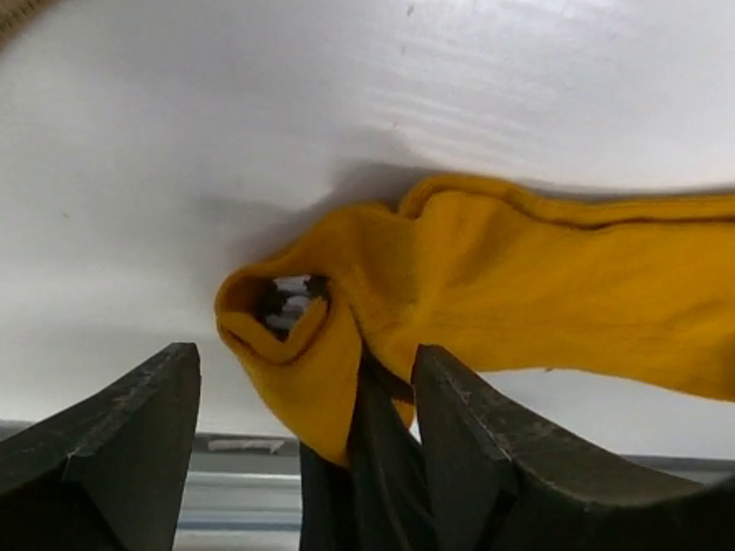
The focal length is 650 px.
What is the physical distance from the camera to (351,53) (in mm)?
137

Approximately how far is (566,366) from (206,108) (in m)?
0.165

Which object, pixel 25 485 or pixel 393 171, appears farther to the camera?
pixel 393 171

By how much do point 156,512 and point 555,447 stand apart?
0.233 ft

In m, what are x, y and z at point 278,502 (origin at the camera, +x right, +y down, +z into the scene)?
(-0.045, 0.115, 0.323)

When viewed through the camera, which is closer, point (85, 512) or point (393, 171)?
point (85, 512)

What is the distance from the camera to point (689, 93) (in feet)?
0.517

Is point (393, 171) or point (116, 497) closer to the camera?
point (116, 497)

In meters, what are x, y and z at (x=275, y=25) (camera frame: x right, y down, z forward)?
(-0.018, -0.050, 0.129)

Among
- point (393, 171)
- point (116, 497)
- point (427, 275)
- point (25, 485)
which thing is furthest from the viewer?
point (427, 275)

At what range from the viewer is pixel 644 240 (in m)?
0.192

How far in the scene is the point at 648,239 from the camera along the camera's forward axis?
0.191 meters

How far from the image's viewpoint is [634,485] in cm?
6.8

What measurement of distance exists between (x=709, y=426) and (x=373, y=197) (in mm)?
237

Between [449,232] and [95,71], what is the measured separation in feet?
0.313

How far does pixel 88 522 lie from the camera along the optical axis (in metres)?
0.082

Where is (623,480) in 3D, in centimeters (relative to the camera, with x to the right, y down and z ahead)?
(2.8, 2.2, 7.1)

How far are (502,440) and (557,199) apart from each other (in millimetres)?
105

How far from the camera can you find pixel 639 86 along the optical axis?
154 millimetres

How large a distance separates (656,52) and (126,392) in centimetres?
13.2

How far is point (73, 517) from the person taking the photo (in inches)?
3.03

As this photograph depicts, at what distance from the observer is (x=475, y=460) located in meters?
0.091

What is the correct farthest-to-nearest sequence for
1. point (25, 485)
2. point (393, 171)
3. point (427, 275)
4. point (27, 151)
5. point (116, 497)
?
1. point (427, 275)
2. point (393, 171)
3. point (27, 151)
4. point (116, 497)
5. point (25, 485)
